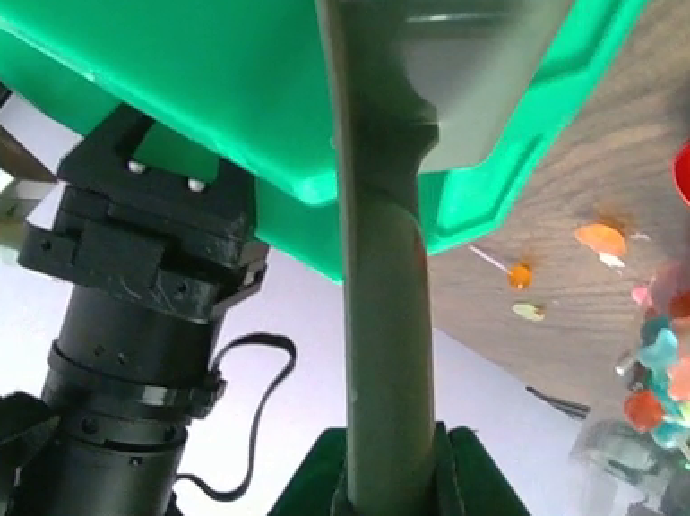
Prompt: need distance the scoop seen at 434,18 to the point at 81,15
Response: Approx. 10.5 cm

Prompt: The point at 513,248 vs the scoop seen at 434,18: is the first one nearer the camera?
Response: No

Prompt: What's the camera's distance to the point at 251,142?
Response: Approx. 15.2 cm

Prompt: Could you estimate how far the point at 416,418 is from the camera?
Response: Approx. 7.7 cm

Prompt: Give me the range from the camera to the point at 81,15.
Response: Approx. 15.0 cm

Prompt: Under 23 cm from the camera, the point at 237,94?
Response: Yes

